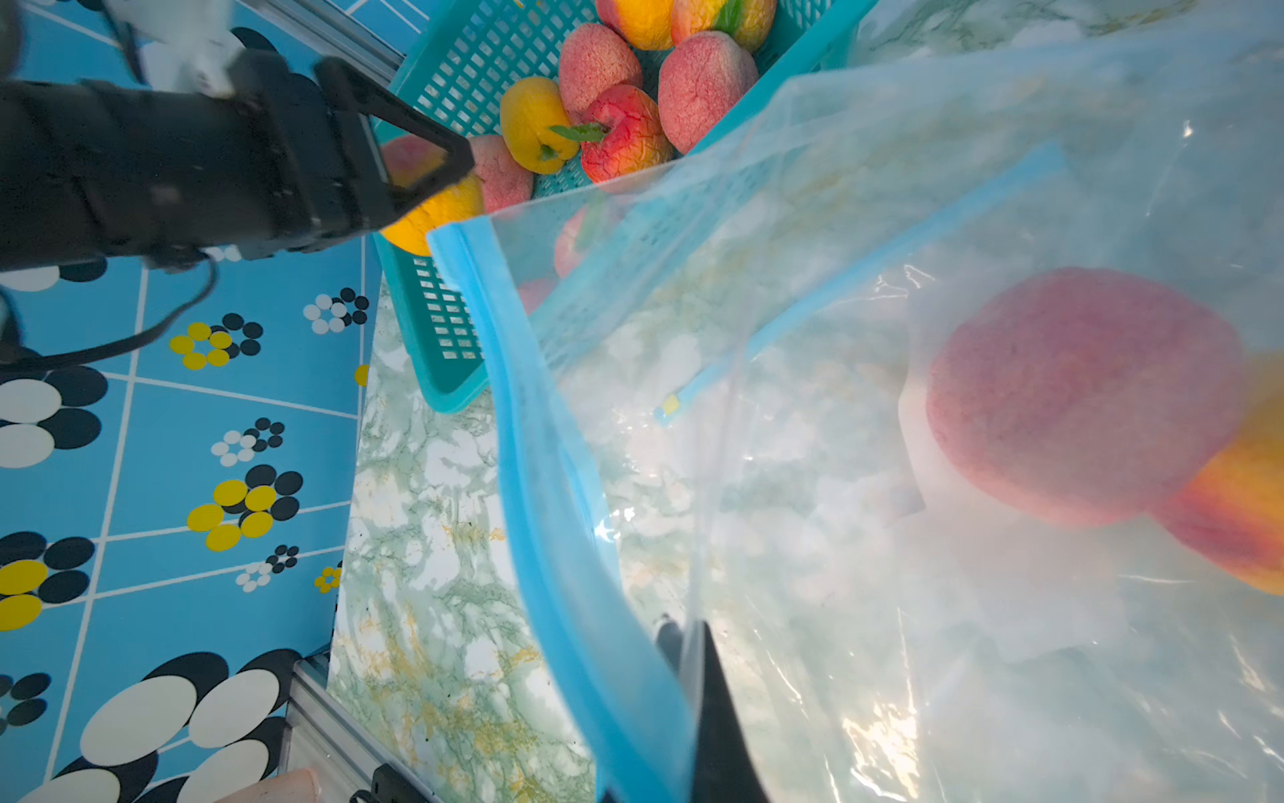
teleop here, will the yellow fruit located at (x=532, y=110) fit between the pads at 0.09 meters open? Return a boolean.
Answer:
True
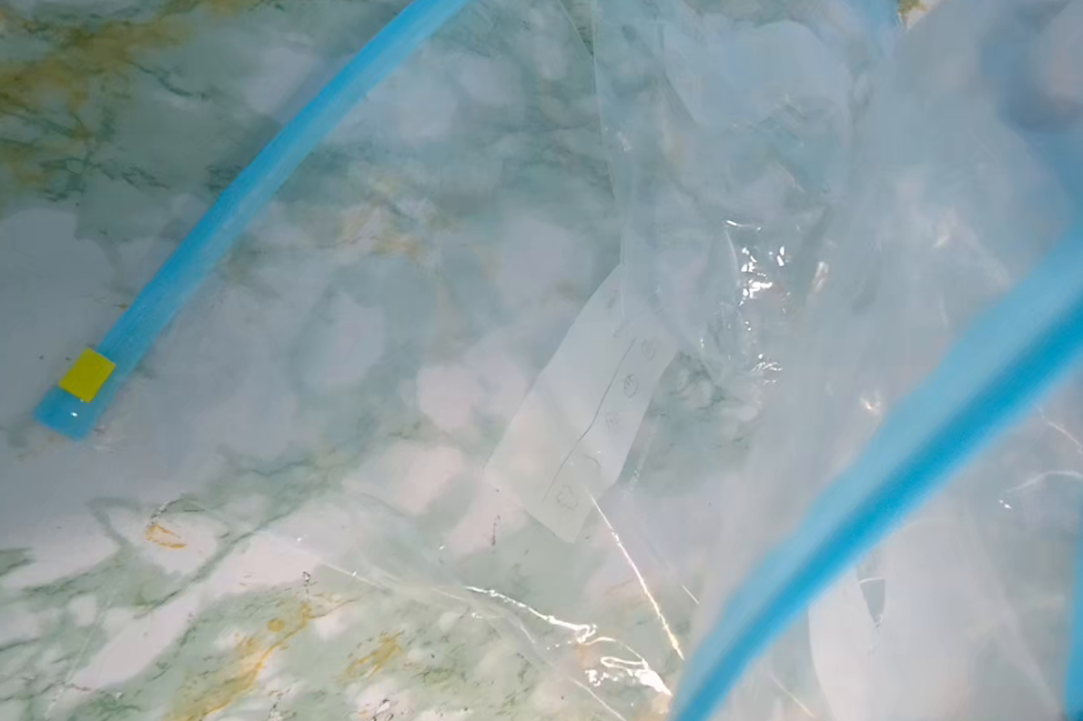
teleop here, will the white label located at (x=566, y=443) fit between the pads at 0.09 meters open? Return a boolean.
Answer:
True
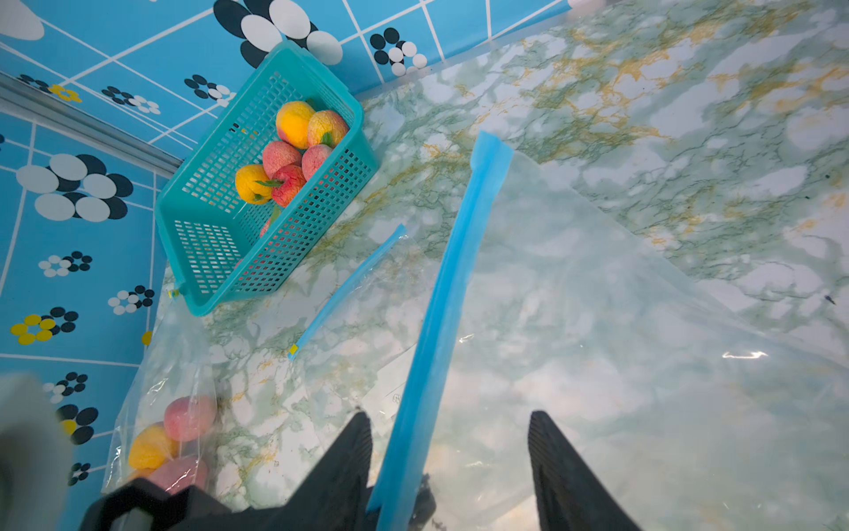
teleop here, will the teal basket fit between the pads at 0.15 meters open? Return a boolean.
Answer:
False
